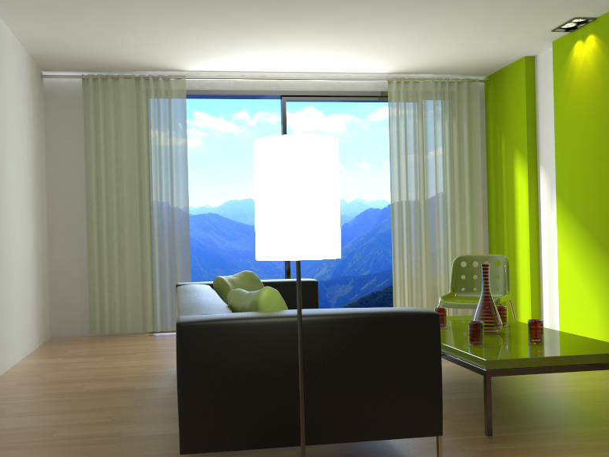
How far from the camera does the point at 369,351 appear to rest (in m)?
2.60

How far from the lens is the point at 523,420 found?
3.40 metres

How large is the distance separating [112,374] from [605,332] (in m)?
3.86

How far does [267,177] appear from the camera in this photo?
2216mm

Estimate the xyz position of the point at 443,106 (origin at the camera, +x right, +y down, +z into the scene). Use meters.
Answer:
(1.49, -1.31, 7.51)

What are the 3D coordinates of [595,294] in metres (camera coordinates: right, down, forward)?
(2.39, 0.55, 5.76)

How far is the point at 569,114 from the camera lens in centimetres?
609

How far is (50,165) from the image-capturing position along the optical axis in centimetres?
685

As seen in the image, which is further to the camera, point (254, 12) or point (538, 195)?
point (538, 195)

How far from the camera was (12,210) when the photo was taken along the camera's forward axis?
17.5 feet

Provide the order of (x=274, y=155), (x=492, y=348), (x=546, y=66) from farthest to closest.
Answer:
(x=546, y=66)
(x=492, y=348)
(x=274, y=155)

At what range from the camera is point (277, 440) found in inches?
100

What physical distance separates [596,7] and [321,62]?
8.17ft

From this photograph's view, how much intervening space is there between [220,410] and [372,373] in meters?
0.58

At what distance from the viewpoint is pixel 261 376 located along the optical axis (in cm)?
252

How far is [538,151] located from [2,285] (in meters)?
4.97

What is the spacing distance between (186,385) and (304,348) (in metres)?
0.45

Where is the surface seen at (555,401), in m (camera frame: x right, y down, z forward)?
(1.36, 0.94, 3.78)

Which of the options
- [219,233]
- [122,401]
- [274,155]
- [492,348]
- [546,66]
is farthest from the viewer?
[219,233]

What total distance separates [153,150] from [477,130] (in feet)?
11.3

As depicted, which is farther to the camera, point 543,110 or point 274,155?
point 543,110

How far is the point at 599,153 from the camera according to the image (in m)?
5.68

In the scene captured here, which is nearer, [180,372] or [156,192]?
[180,372]
